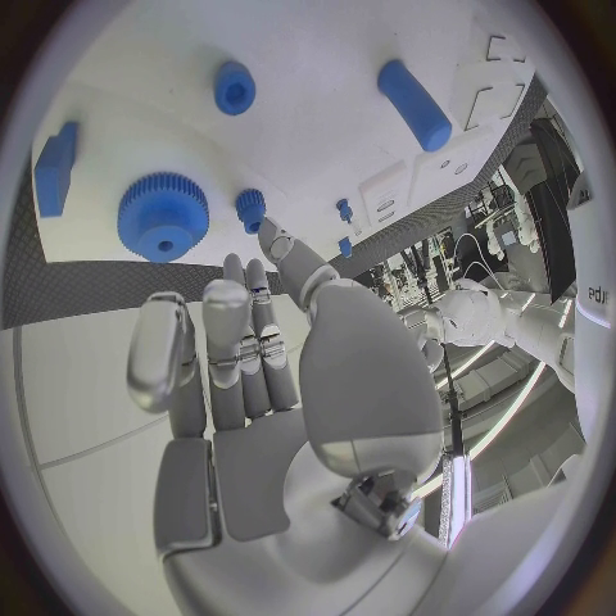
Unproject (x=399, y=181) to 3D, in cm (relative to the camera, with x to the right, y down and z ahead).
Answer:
(10.5, -11.0, 15.4)

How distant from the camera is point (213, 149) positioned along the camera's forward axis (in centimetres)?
6.9

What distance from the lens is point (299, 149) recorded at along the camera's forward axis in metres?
0.094

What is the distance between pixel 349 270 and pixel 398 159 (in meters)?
0.385

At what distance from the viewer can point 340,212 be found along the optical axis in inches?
6.70

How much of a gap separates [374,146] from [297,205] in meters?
0.078

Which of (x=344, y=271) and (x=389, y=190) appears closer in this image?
(x=389, y=190)

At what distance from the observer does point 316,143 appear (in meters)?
0.092

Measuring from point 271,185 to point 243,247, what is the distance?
7.3cm

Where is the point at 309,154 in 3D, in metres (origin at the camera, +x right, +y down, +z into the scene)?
(0.005, -0.082, 0.100)

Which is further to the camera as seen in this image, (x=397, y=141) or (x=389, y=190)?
(x=389, y=190)

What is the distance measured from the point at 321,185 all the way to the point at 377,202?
0.085 metres

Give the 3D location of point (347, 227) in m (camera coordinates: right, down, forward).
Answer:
(0.063, -0.091, 0.233)

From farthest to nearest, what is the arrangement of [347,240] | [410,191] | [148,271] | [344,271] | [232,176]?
[344,271]
[347,240]
[410,191]
[148,271]
[232,176]

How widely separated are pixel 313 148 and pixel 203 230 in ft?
0.284

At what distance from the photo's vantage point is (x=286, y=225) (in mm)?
171

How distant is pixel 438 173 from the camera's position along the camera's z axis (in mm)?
154

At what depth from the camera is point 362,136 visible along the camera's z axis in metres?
0.096

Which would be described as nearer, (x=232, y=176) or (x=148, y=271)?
(x=232, y=176)

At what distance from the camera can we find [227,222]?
5.02 inches

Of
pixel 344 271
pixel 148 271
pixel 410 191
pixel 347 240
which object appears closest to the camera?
pixel 148 271

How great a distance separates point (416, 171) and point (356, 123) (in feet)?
0.365

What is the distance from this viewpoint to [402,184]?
160 millimetres
